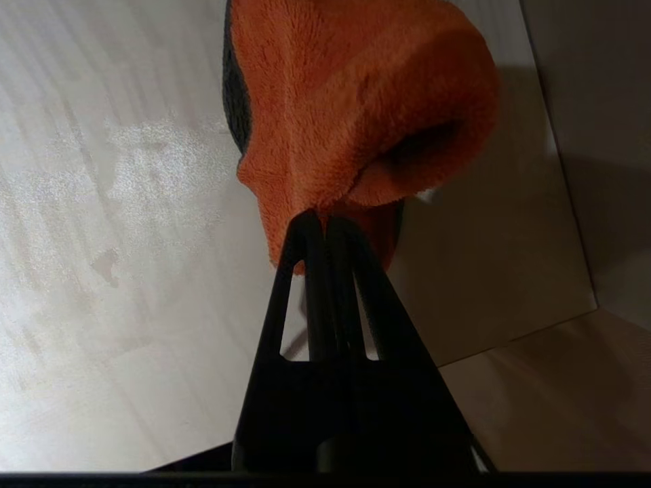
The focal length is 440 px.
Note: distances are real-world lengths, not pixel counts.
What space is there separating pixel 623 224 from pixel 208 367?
21.1 centimetres

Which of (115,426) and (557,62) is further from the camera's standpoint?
(115,426)

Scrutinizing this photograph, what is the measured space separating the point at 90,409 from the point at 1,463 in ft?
0.207

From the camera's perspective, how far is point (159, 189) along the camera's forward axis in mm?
214

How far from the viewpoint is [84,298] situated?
221 millimetres

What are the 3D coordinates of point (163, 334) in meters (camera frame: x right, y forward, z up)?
(-0.087, 0.228, -0.049)

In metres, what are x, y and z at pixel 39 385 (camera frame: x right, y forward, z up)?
(-0.157, 0.227, -0.078)

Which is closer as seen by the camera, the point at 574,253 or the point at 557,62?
the point at 557,62

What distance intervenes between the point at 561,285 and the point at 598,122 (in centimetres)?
8.9

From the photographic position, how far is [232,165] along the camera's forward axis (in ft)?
0.706

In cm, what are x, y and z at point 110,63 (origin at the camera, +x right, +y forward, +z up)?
(-10.4, 20.2, 8.7)

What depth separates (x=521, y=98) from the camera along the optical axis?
0.720 ft

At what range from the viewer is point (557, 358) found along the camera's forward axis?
0.254 meters

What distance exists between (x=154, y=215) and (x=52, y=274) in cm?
6.3

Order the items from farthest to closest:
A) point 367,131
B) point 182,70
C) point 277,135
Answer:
point 182,70 > point 277,135 > point 367,131

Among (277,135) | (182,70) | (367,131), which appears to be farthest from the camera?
(182,70)

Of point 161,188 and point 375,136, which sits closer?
point 375,136

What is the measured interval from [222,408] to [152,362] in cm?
4.6

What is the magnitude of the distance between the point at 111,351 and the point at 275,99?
0.161m

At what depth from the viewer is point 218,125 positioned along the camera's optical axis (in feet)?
0.693

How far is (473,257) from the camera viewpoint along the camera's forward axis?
23.4 cm

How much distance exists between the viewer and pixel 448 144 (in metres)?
0.127

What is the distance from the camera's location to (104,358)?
0.747 ft
